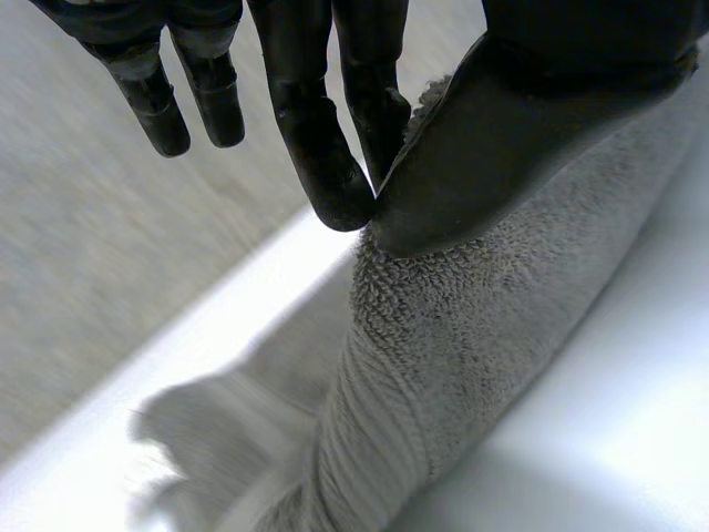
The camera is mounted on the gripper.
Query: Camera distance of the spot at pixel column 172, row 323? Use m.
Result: 0.646 meters
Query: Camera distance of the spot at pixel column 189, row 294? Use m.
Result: 0.663 meters
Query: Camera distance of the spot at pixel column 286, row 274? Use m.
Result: 0.538 meters
